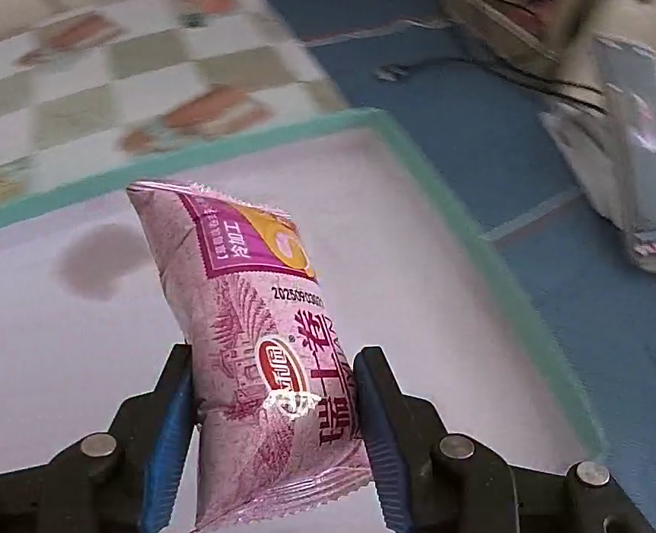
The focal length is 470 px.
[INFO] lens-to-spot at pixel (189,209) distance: 117 mm
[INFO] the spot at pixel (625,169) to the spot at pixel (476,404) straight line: 188 mm
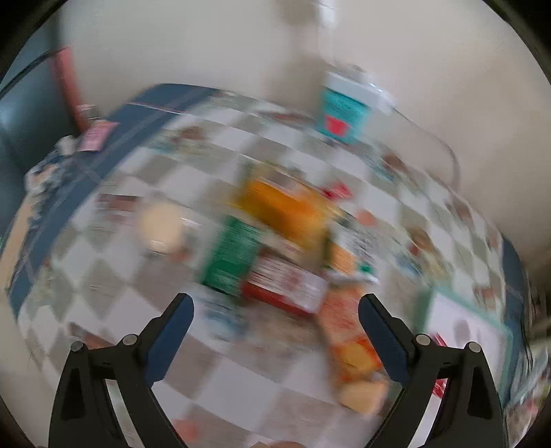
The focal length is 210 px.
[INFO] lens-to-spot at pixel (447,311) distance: 215 mm
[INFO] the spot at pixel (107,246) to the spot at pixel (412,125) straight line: 563 mm
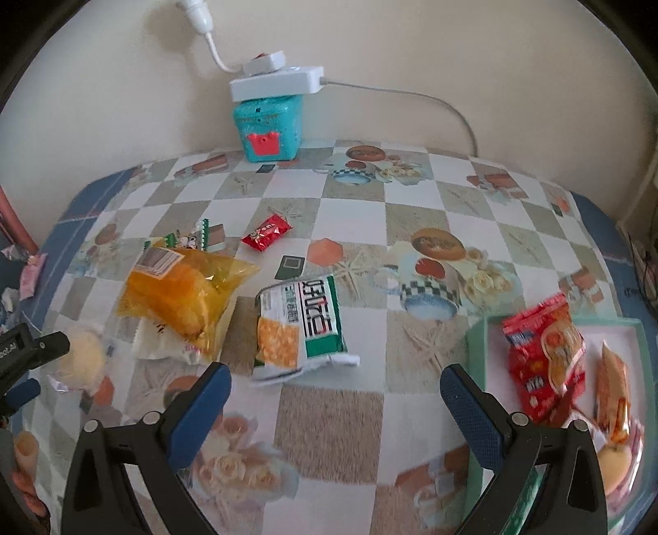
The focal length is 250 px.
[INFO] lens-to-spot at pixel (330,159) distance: 304 mm
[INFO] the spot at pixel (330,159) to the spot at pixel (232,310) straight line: 238 mm
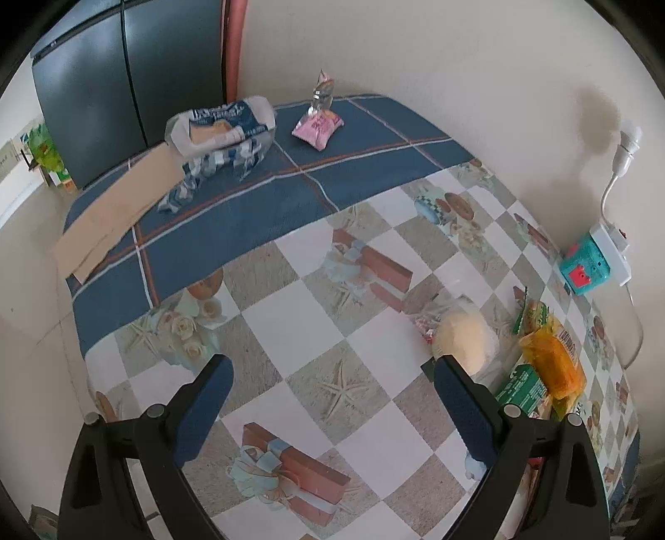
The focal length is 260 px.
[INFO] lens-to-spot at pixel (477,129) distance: 409 mm
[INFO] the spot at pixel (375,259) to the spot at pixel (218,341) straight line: 169 mm
